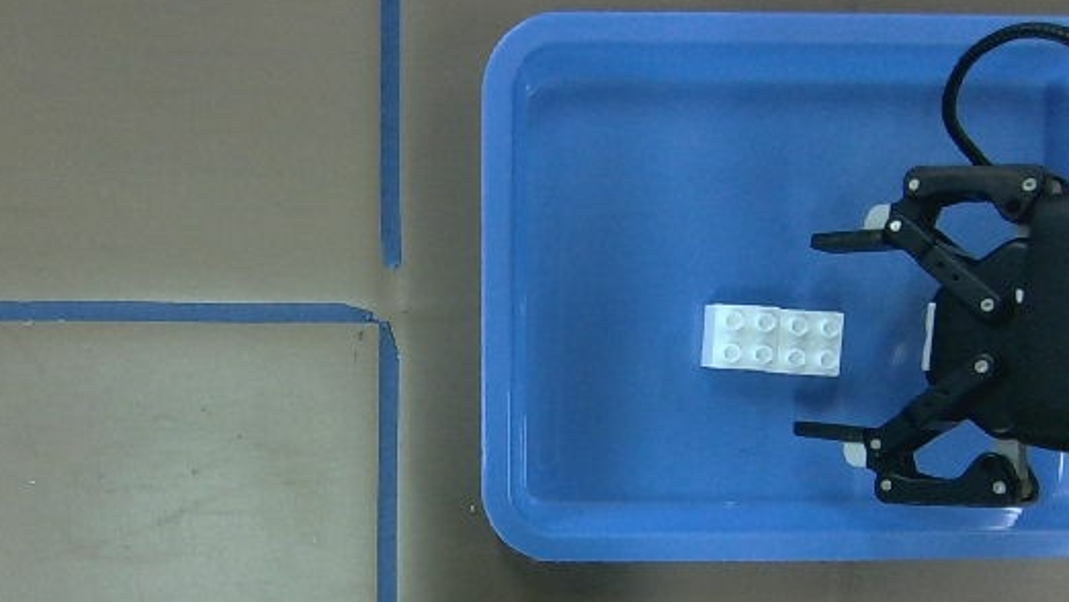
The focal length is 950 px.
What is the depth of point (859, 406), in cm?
50.2
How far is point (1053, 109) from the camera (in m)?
0.488
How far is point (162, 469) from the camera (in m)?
0.499
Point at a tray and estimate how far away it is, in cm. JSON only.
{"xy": [670, 150], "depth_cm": 48.7}
